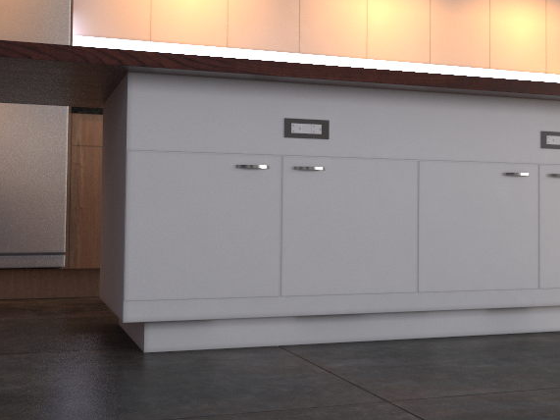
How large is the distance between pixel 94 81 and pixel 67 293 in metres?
2.10

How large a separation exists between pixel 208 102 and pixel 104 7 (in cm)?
281

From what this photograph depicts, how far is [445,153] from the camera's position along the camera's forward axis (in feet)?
10.4

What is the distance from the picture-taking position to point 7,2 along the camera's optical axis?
15.5 feet

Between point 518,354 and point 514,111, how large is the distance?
98cm

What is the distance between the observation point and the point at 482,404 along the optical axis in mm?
2057

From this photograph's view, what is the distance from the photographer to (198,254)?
9.58ft

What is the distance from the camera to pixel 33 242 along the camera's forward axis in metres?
4.77

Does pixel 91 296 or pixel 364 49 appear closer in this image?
pixel 91 296

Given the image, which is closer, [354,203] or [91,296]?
[354,203]

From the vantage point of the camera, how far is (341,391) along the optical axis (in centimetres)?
225

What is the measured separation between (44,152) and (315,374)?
277cm

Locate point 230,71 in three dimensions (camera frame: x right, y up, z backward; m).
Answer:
(-0.16, 0.45, -2.83)

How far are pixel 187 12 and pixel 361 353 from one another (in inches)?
132

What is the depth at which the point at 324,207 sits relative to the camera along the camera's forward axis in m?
3.04

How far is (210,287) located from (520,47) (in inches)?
164

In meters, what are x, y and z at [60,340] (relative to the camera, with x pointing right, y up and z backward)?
(-0.78, -0.46, -3.25)

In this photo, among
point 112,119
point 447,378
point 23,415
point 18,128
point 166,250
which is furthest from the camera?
point 18,128

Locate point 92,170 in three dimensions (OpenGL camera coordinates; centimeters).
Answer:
(-102, 22, -491)

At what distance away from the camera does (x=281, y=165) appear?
9.85 feet

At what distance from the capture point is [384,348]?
2955mm

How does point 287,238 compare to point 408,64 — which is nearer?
point 287,238

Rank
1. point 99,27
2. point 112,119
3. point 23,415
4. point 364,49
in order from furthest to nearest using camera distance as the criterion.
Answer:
point 364,49
point 99,27
point 112,119
point 23,415
